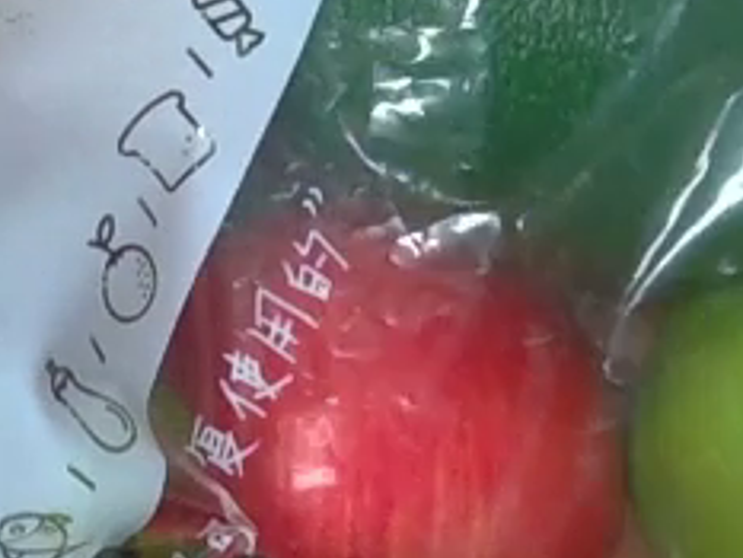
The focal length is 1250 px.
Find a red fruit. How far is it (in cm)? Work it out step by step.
Pixel: (406, 416)
Edges: (257, 530), (558, 310)
Span in the image = sqrt((558 - 257)^2 + (530 - 310)^2) = 373 px
Actual span ≈ 4.7 cm
Distance from the camera = focal length * actual span / span in the image = 1250 * 4.7 / 373 = 15.8 cm
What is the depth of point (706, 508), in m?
0.16
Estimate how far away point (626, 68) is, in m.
0.14
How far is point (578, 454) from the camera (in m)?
0.16
